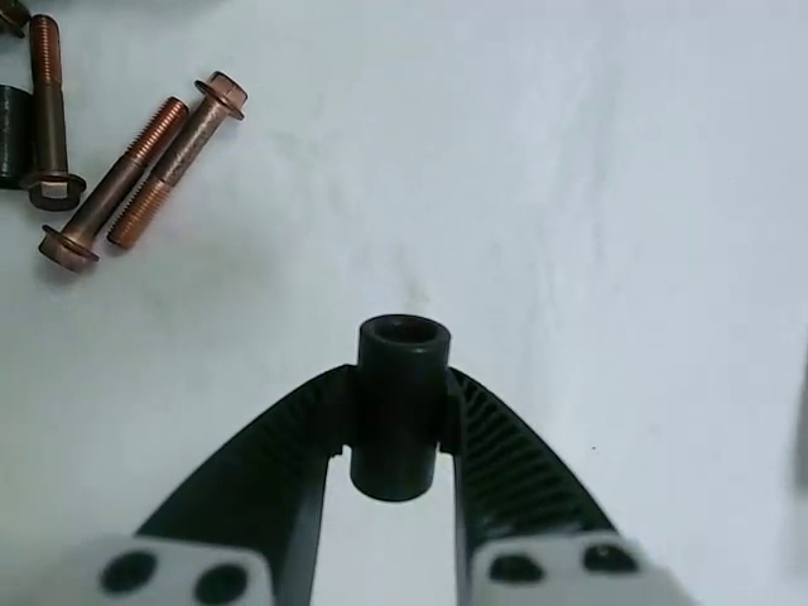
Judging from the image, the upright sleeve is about 44mm long.
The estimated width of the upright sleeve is 20mm.
